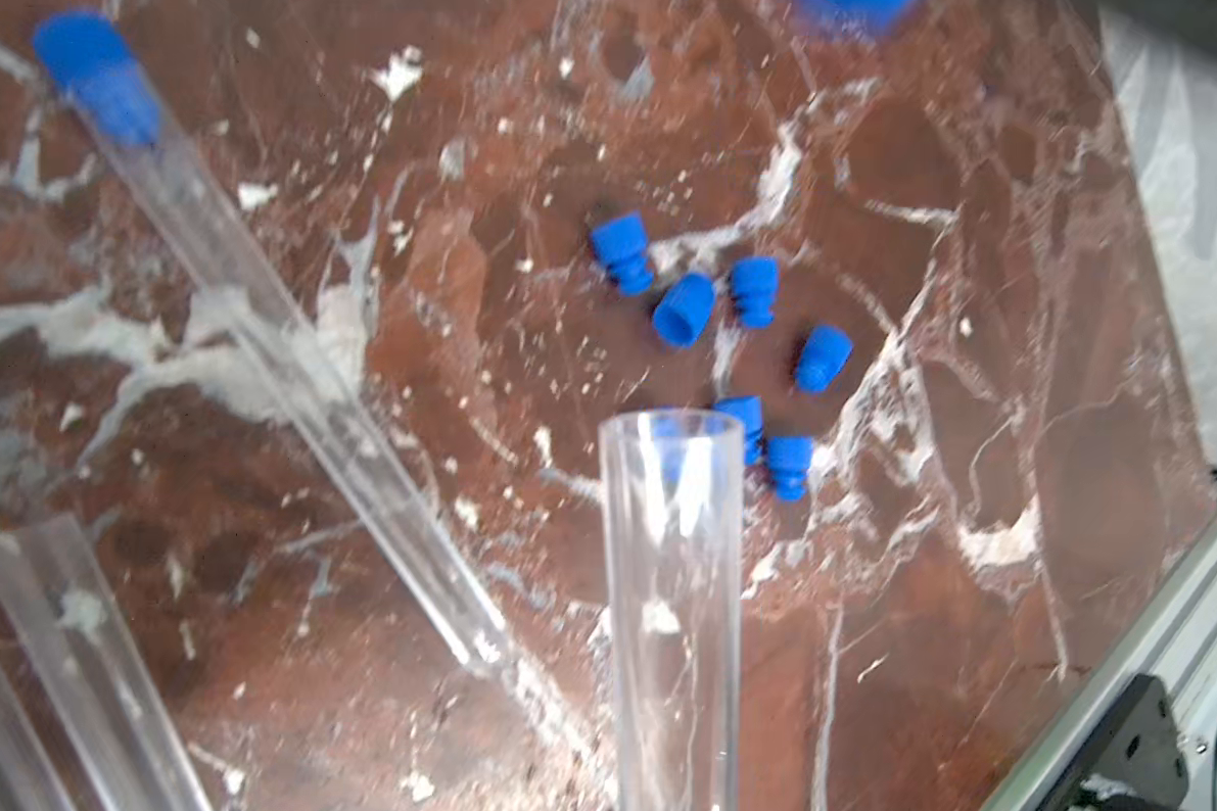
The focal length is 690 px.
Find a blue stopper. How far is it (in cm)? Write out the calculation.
Position in the image: (84, 52)
Endpoints: (70, 99), (134, 59)
Span in pixels = sqrt((134 - 70)^2 + (99 - 59)^2) = 75 px
Actual span: about 1.5 cm
Distance from the camera = focal length * actual span / span in pixels = 690 * 1.5 / 75 = 13.8 cm
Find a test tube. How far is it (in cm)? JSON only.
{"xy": [151, 154], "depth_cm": 15.2}
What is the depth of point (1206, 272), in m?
0.46
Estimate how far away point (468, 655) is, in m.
0.18
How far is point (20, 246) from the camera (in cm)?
14.2
